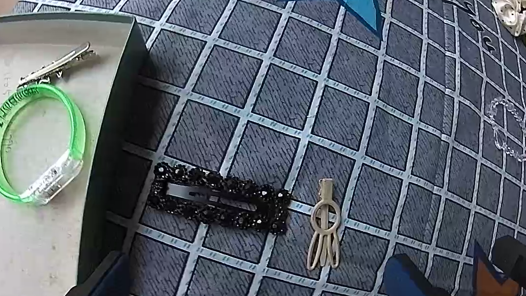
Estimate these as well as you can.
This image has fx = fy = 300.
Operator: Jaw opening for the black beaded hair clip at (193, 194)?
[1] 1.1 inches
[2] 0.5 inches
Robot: 1
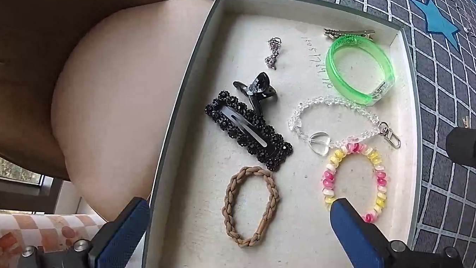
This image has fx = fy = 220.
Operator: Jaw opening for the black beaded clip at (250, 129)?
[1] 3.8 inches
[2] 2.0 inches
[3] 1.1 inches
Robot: 3
